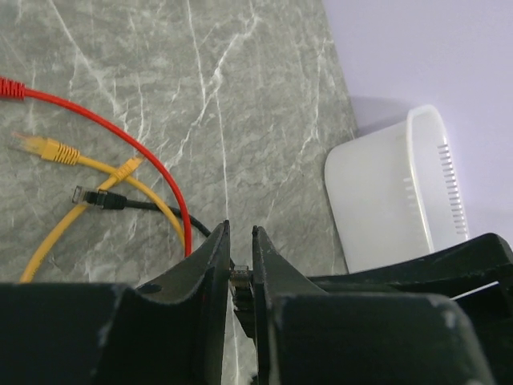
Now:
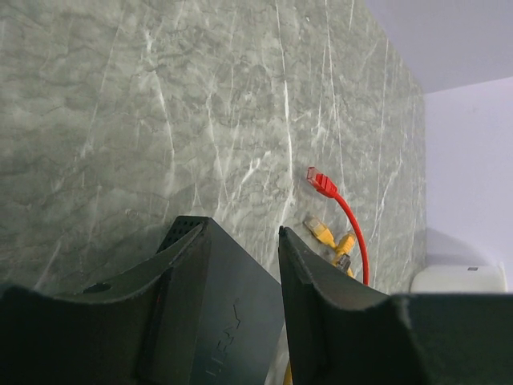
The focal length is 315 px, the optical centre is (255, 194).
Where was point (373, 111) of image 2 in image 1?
out of view
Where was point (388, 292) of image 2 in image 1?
[267, 180]
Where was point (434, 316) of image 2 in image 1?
on the gripper
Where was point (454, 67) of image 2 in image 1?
out of view
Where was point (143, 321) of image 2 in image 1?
on the gripper
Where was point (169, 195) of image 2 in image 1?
out of view
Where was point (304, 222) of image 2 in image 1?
out of view
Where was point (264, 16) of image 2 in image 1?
out of view
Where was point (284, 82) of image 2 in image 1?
out of view
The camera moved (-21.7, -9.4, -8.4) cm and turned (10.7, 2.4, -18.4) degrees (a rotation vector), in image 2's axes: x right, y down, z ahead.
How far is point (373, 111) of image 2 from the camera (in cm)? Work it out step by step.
Same point in image 1: out of view, so can't triangulate
Estimated depth ≈ 44.5 cm
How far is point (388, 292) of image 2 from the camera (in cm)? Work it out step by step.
Same point in image 1: (267, 180)
Lens distortion: small
Without the rotation = (267, 180) rotated by (-10.7, -2.4, 18.4) degrees = (248, 241)
Parallax in x = 248 − 388 = -140 px
Pixels from centre = 248 − 255 = -7 px
Depth = (focal length × move right − pixels from centre × move ahead) ÷ parallax = (315 × (-21.7) − (-7) × (-8.4)) ÷ (-140) = (-6835.5 − 58.8) ÷ (-140) = -6894.3 ÷ (-140) = 49.2 cm
